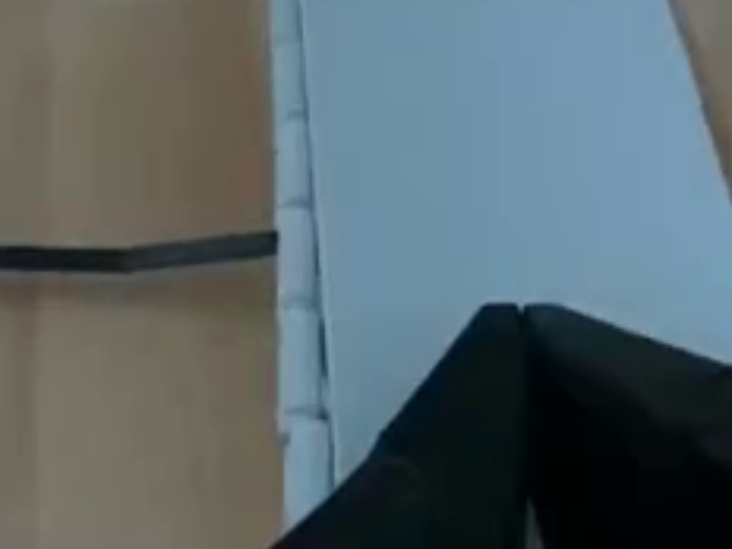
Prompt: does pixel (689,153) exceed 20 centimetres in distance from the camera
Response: Nope.

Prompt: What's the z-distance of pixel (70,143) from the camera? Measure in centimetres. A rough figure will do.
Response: It's roughly 20 centimetres from the lens.

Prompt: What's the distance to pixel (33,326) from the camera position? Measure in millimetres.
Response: 178 millimetres, roughly.

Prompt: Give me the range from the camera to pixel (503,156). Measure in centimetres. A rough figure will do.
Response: Somewhere near 12 centimetres.

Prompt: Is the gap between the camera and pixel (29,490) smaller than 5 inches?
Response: Nope.

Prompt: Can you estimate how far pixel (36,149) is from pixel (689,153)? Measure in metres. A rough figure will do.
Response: 0.13 metres

